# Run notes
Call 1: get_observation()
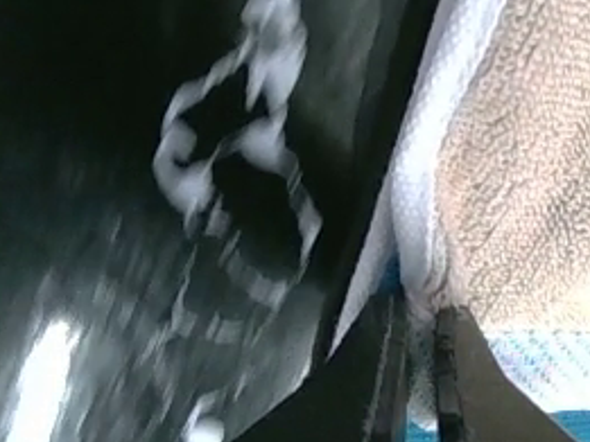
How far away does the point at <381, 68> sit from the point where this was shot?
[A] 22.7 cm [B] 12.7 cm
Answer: [B]
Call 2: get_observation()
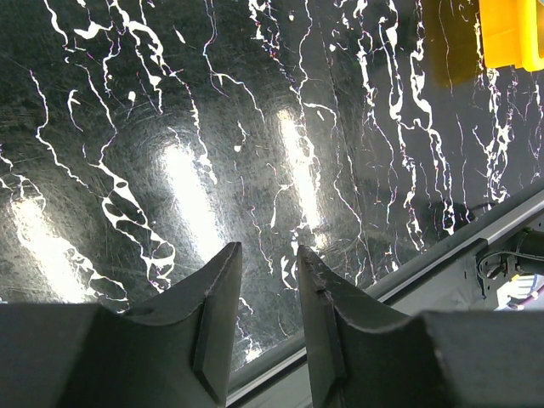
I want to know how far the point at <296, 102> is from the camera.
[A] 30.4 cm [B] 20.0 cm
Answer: [A]
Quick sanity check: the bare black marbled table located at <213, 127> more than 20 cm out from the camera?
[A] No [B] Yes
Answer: [B]
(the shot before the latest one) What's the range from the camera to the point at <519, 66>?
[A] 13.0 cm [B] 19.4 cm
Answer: [A]
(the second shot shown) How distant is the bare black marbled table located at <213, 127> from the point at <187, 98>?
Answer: 3.1 cm
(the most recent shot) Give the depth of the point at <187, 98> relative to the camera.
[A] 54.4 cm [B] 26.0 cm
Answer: [B]
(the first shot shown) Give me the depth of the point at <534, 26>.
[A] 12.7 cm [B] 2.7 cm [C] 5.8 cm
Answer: [A]
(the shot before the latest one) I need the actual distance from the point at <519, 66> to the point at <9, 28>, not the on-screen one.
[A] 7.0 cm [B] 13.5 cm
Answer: [A]
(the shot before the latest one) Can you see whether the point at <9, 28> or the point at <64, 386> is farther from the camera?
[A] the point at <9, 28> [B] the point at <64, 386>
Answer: [B]
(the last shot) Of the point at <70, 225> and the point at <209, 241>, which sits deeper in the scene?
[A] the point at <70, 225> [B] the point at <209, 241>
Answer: [B]
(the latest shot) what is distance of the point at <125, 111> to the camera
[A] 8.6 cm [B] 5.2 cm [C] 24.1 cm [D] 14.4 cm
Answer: [C]
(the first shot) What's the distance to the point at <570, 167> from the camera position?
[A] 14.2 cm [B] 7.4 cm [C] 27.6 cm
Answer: [A]
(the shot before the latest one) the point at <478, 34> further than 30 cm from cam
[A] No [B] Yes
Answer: [A]
